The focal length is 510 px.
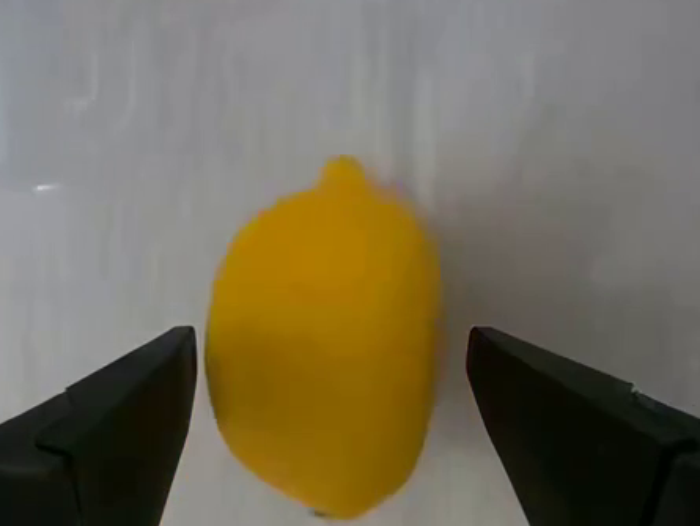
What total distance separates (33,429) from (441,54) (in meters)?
0.11

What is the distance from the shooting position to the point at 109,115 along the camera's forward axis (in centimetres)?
14.3

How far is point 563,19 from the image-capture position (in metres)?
0.11

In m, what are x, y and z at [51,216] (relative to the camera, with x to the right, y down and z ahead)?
(-0.094, -0.015, 0.150)

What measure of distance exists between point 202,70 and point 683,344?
129mm

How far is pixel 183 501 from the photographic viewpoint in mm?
143

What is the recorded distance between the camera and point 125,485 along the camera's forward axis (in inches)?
2.67

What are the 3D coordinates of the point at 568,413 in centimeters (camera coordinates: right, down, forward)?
(3.3, 2.3, 8.0)

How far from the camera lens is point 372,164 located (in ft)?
0.41

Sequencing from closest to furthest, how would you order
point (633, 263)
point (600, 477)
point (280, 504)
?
point (600, 477), point (633, 263), point (280, 504)

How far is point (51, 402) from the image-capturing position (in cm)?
6.6

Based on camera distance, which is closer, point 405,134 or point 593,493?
point 593,493

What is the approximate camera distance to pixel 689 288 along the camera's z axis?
0.11 meters

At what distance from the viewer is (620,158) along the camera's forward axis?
0.11 meters

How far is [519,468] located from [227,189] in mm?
94

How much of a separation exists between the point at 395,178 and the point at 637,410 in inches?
2.76

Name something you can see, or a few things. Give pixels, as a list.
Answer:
- yellow lemon-like fruit [321,295]

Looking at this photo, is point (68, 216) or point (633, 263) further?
point (68, 216)
